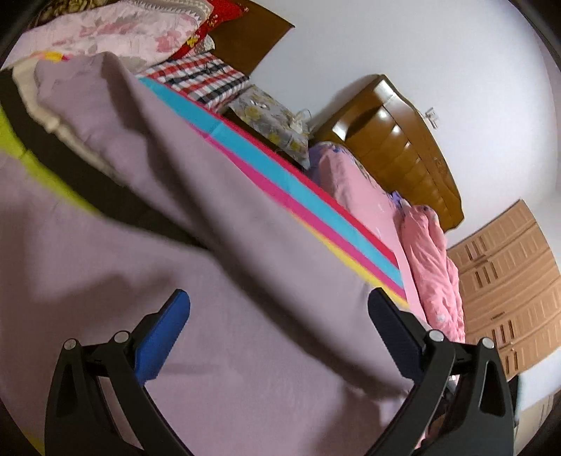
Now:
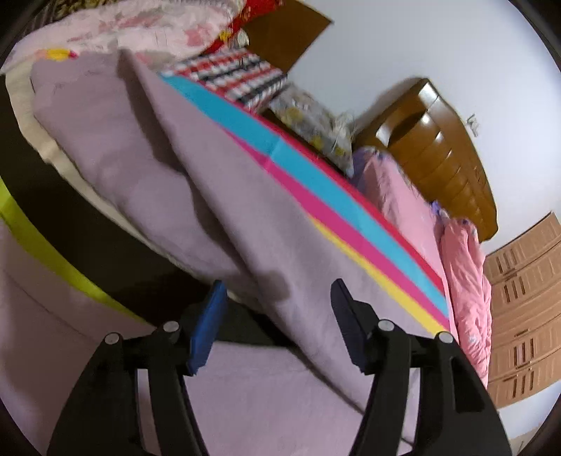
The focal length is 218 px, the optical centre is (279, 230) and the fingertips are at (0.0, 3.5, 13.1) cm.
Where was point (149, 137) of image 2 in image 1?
[123, 118]
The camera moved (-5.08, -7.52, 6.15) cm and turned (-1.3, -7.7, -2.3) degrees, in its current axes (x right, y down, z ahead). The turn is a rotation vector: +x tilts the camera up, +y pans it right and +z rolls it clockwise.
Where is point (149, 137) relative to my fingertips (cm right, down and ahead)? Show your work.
Same point in image 1: (123, 118)
Lens distortion: too large to triangulate
Depth by eye ≈ 15.3 cm
Right of the camera ≈ -11.4 cm
Down from the camera ≈ -8.2 cm
Offset = (right, down, depth) − fingertips = (-11.4, -8.2, 15.3) − (0.0, 3.5, 13.1) = (-11.4, -11.7, 2.2) cm
Between the fingers? no
